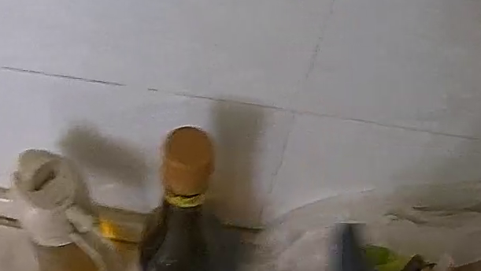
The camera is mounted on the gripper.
I'm about to grab the tan cap. How wide is it? ~3.1 cm
In the real world, how long is the tan cap? ~4.4 cm
